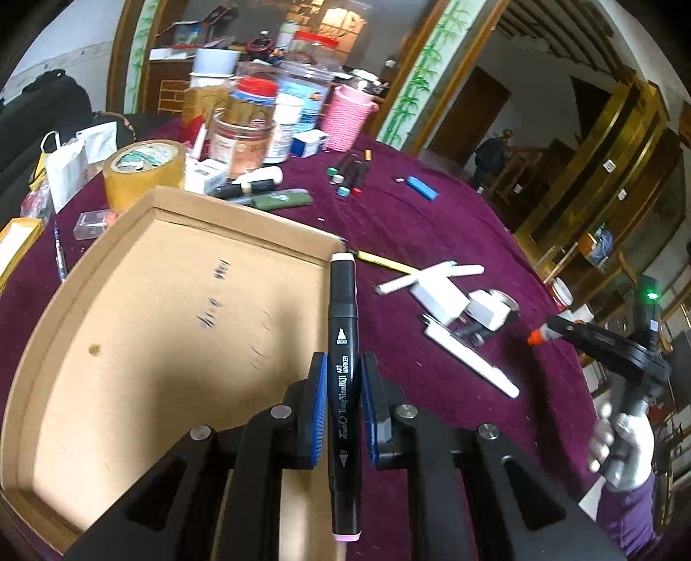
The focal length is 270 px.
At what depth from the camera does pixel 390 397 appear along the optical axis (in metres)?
0.086

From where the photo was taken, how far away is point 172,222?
0.751 ft

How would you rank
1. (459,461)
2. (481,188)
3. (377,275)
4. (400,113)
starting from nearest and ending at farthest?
1. (459,461)
2. (377,275)
3. (400,113)
4. (481,188)

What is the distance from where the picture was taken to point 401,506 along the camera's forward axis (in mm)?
144

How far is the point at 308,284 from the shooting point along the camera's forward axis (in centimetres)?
24.5

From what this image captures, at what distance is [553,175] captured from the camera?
2550 millimetres

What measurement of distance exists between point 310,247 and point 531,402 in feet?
1.110

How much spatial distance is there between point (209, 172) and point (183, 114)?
13.6 centimetres

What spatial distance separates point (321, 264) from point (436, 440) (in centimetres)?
22.0

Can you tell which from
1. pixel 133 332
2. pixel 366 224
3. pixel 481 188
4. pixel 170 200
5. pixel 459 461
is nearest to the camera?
pixel 459 461

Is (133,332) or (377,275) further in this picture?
(377,275)

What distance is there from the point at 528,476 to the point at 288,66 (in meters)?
0.541

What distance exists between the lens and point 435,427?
0.068m

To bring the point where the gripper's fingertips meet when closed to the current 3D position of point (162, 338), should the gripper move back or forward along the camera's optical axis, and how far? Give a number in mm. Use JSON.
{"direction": "forward", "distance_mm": 25}

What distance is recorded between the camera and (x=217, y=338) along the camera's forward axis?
6.89 inches

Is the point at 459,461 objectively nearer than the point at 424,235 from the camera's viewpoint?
Yes

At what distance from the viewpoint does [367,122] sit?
3.613ft

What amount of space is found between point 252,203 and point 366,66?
4.123 feet

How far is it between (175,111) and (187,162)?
1095 mm

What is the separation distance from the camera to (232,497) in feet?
0.138

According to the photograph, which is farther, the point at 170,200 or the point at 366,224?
the point at 366,224

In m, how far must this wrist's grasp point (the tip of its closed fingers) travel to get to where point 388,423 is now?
0.060

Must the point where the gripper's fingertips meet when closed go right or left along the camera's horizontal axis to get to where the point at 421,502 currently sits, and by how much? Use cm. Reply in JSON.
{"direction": "right", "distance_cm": 1.7}

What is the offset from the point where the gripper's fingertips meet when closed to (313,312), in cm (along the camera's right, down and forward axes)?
(-2.5, -1.5, 9.6)

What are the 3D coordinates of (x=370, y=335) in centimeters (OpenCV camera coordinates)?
(2.5, 4.2, 24.0)

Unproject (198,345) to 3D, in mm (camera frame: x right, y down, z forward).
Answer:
(-103, 40, 165)

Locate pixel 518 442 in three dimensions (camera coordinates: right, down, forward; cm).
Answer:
(19.8, 17.3, 21.4)
